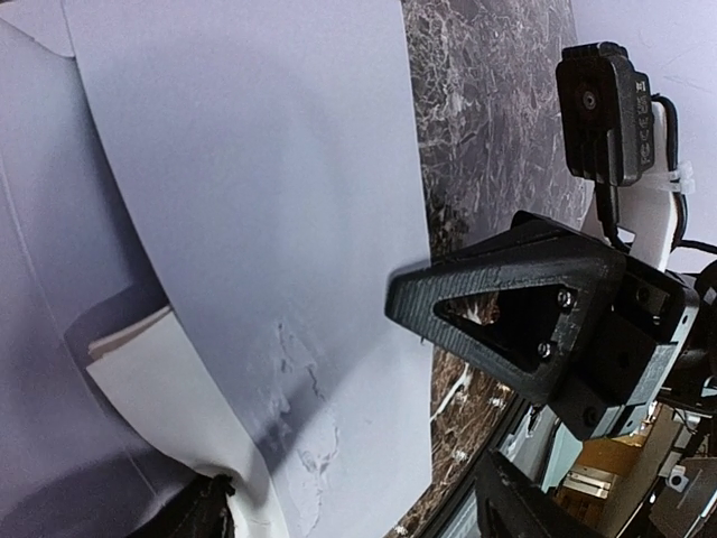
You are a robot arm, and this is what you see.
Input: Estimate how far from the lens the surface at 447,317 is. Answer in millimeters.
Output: 133 millimeters
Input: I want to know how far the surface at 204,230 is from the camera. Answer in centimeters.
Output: 7.8 centimeters
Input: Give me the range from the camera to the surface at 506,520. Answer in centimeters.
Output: 6.5 centimeters
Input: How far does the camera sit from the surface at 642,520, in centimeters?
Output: 351.6 centimeters
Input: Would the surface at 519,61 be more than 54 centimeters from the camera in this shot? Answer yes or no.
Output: no
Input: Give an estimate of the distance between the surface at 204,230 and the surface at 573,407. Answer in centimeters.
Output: 14.1 centimeters
